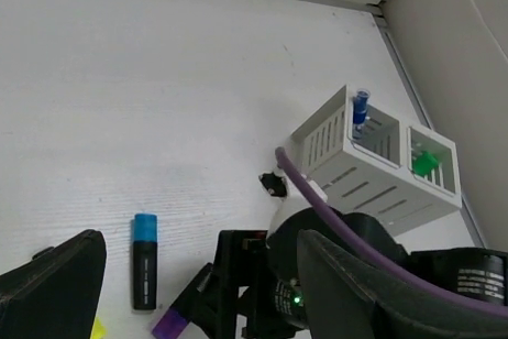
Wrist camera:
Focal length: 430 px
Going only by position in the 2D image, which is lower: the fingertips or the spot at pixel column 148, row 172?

The fingertips.

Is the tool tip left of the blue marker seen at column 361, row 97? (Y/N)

Y

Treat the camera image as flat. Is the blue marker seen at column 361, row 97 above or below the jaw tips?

Above.

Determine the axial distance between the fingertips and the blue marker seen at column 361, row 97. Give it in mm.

332 mm.

